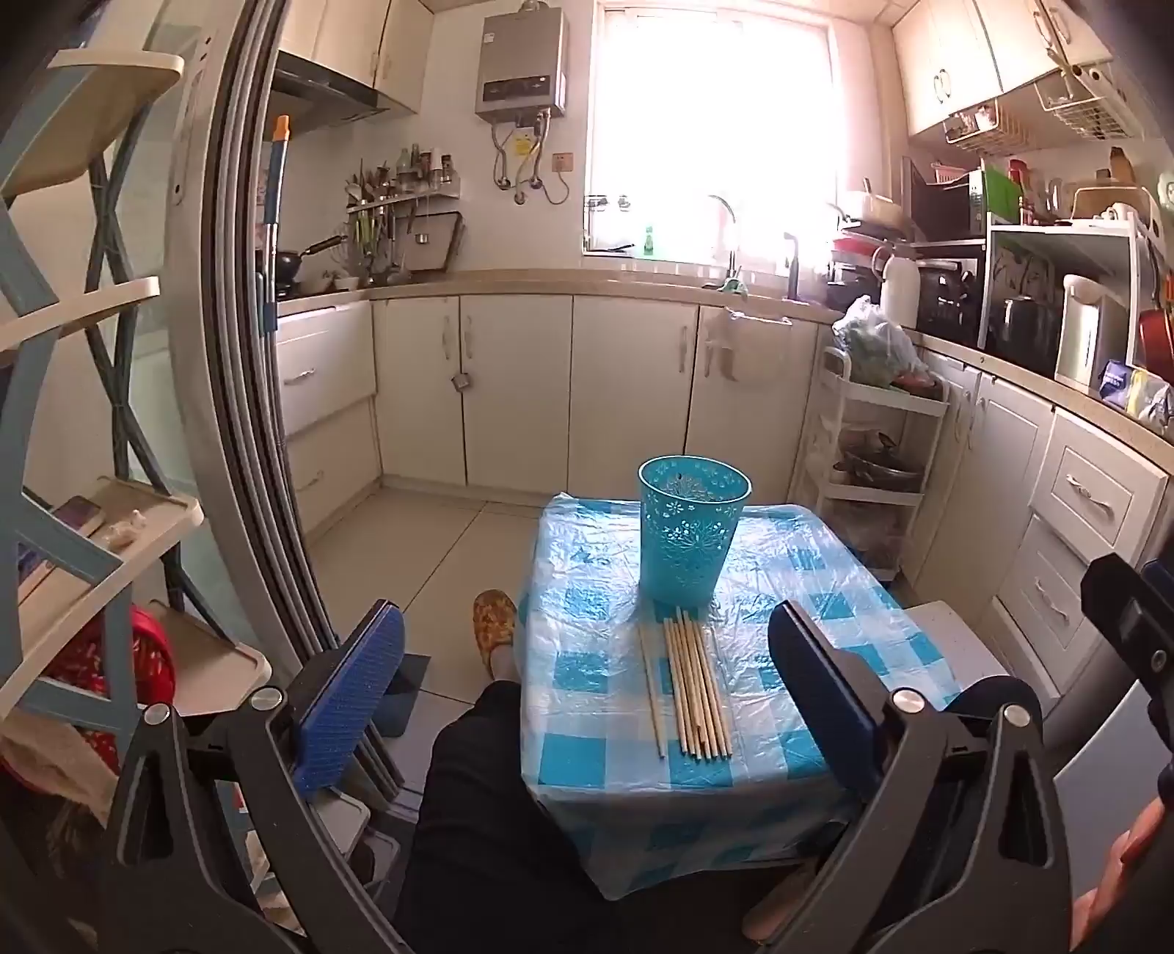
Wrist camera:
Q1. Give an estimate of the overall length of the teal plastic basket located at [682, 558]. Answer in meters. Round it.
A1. 0.20 m

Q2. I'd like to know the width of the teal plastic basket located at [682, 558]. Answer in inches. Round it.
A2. 4 in

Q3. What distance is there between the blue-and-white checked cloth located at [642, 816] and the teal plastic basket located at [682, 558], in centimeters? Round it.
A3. 29 cm

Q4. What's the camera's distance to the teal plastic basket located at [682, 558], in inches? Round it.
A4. 20 in

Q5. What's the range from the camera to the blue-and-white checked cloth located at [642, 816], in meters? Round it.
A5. 0.31 m

